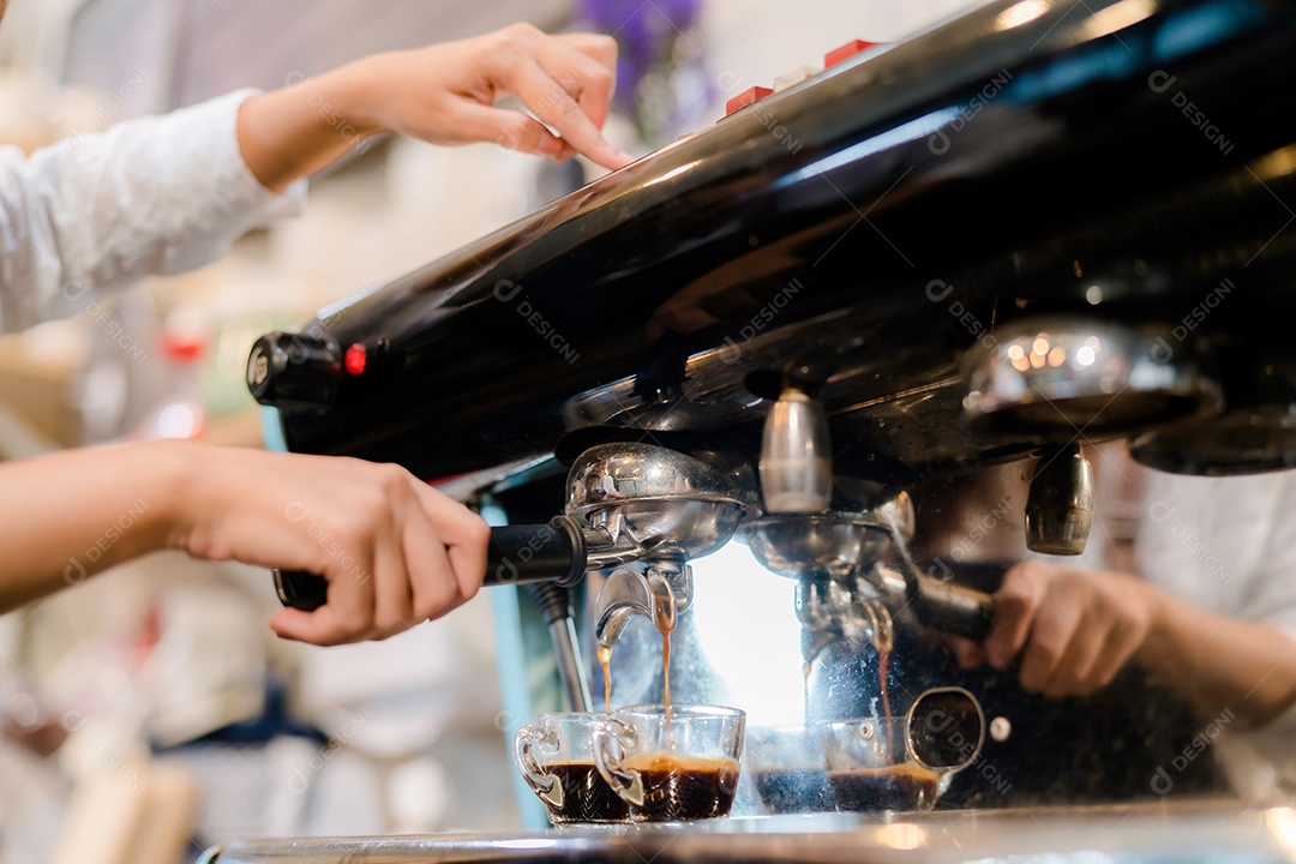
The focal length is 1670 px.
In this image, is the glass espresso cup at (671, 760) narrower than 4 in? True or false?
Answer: true
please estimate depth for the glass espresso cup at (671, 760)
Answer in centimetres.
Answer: approximately 88 cm
